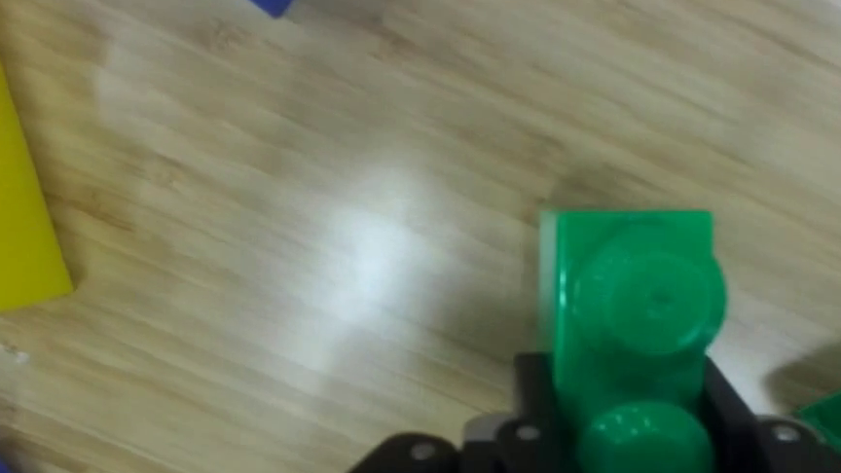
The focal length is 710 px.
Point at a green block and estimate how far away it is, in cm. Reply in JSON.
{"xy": [645, 253], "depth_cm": 13.0}
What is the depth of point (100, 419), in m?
0.207
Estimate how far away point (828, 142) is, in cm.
19.3
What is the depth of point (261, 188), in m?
0.194
